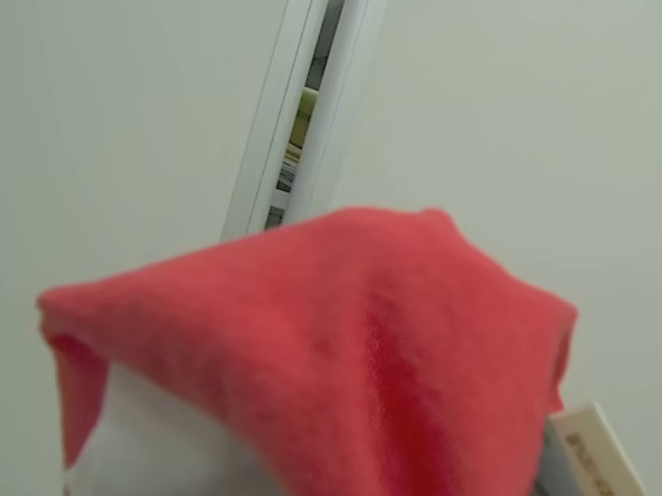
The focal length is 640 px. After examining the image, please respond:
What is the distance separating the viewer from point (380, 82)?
0.568 meters

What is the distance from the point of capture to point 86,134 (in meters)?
0.518

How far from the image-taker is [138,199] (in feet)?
1.732

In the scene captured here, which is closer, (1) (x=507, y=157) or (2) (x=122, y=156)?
(2) (x=122, y=156)

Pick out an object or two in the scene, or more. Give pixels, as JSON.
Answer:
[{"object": "small white label tag", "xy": [600, 456]}, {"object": "red-and-white clothing", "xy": [341, 365]}]

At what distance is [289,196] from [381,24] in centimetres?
16.8

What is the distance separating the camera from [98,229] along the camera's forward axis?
52.0cm

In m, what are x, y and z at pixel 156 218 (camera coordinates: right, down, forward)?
(-0.131, -0.021, 0.532)

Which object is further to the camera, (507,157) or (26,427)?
(507,157)

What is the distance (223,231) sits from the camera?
21.47 inches

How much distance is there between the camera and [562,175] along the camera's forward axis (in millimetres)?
615

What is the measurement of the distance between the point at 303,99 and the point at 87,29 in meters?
0.160

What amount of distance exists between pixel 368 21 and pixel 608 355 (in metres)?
0.407

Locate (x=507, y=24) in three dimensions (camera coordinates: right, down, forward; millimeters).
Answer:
(163, -210, 594)

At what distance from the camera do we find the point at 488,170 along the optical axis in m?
0.596

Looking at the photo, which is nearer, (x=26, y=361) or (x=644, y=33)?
(x=26, y=361)

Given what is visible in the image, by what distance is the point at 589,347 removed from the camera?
2.057 feet

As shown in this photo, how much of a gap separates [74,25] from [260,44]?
0.130 m
